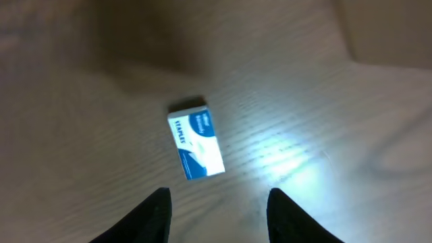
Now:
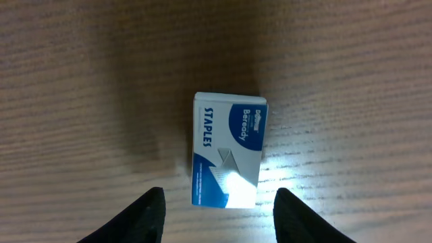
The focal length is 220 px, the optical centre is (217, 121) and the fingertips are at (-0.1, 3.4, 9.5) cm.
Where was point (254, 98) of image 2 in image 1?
[199, 107]
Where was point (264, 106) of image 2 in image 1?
[207, 111]
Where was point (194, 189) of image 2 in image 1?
[185, 169]
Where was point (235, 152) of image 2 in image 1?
[200, 141]
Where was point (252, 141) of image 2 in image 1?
[208, 132]
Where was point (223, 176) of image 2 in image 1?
[198, 157]
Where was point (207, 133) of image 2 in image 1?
[181, 135]
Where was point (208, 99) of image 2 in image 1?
[175, 116]
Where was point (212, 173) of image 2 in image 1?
[191, 157]
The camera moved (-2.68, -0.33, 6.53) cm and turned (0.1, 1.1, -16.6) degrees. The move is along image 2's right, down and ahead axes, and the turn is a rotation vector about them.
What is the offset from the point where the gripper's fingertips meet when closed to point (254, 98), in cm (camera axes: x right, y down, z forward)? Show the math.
Match in image 1: (199, 107)
Lens distortion: small
Without the rotation = (199, 107) rotated by (-0.1, -1.1, 16.6) degrees = (200, 102)
Disparity in x = 200 - 254 = -54 px
Pixels from centre = 200 - 217 = -17 px
Depth = (focal length * move right - pixels from centre * move ahead) / disparity = (220 * (-2.68) - (-17) * 6.53) / (-54) = (-589.6 - (-111.01)) / (-54) = -478.59 / (-54) = 8.9 cm
Right of the camera = (x - centre x) * depth / focal length = (254 - 217) * 8.9 / 220 = 1.5 cm
Down from the camera = (y - centre y) * depth / focal length = (98 - 121) * 8.9 / 220 = -0.9 cm
From the fingertips = (right, down, depth) - fingertips = (1.5, -0.9, 8.9) - (-0.1, 3.4, 9.5) = (1.6, -4.3, -0.6) cm
Between the fingers? no
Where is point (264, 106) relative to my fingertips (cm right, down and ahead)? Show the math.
Match in image 1: (207, 111)
Lens distortion: small
Without the rotation = (207, 111) rotated by (-0.1, -1.1, 16.6) degrees = (206, 108)
Disparity in x = 206 - 264 = -58 px
Pixels from centre = 206 - 217 = -11 px
Depth = (focal length * move right - pixels from centre * move ahead) / disparity = (220 * (-2.68) - (-11) * 6.53) / (-58) = (-589.6 - (-71.83)) / (-58) = -517.77 / (-58) = 8.9 cm
Right of the camera = (x - centre x) * depth / focal length = (264 - 217) * 8.9 / 220 = 1.9 cm
Down from the camera = (y - centre y) * depth / focal length = (106 - 121) * 8.9 / 220 = -0.6 cm
From the fingertips = (right, down, depth) - fingertips = (1.9, -0.6, 8.9) - (-0.1, 3.4, 9.5) = (2.0, -4.0, -0.6) cm
Between the fingers? no
